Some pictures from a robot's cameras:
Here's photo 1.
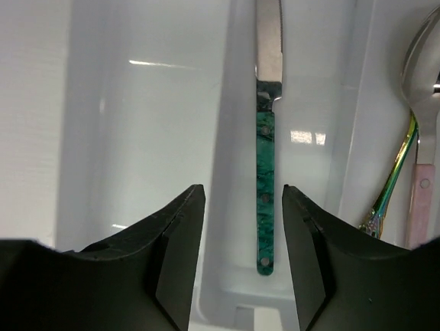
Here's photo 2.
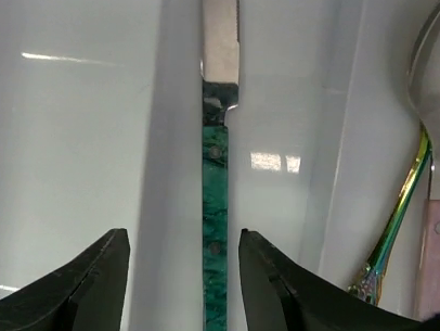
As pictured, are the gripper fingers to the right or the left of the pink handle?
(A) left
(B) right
A
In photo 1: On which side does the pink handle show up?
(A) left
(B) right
B
